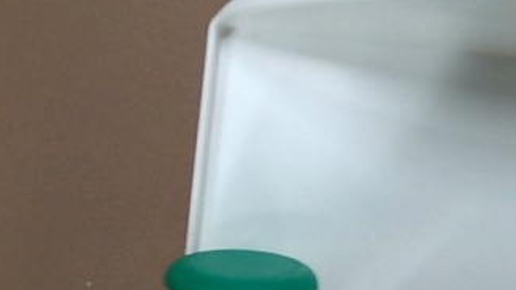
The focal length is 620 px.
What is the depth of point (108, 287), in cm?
26.0
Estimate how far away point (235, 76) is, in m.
0.207
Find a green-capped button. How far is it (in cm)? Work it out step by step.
Location: (243, 286)
Edges: (169, 286), (316, 286)
Apparent size = 316 − 169 = 147 px
Actual size ≈ 3.6 cm
Depth = focal length × actual size / apparent size = 620 × 3.6 / 147 = 15.2 cm
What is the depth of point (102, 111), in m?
0.253
